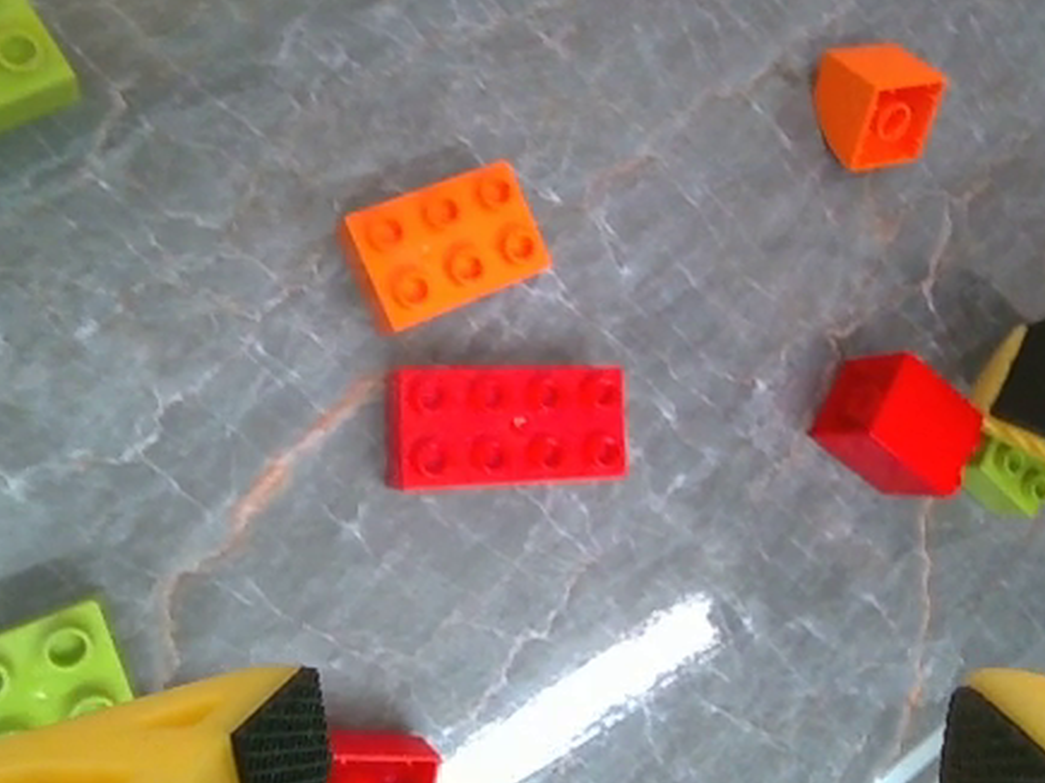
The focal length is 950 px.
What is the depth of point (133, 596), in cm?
22.8
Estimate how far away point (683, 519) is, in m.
0.294
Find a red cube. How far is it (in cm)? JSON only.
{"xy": [894, 423], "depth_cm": 29.4}
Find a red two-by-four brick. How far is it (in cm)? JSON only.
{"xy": [505, 428], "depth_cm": 25.3}
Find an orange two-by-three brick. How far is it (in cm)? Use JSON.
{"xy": [445, 243], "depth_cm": 24.9}
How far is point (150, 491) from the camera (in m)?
0.232
